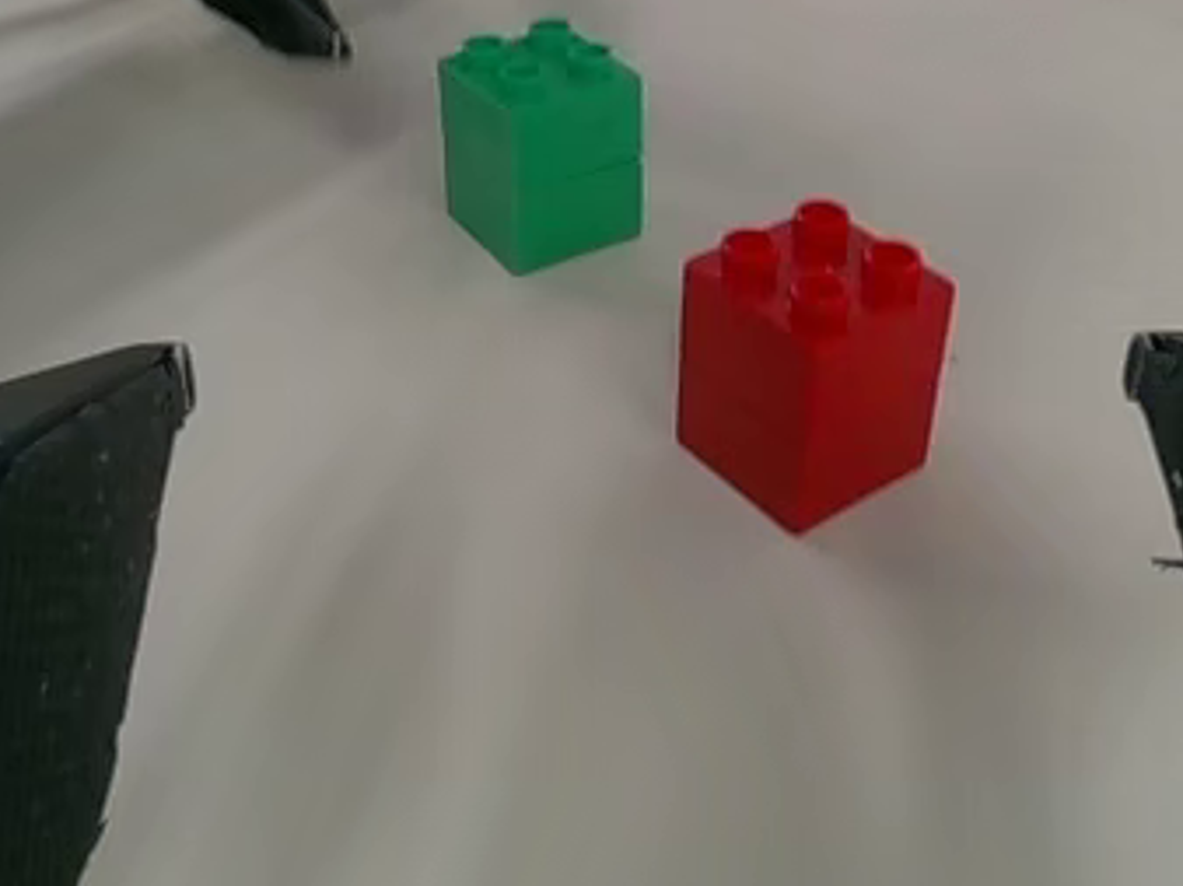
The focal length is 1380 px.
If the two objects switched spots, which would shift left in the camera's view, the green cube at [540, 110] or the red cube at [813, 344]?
the red cube

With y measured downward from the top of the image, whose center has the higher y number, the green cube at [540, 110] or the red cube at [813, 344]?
the red cube

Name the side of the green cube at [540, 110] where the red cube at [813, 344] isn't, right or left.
left

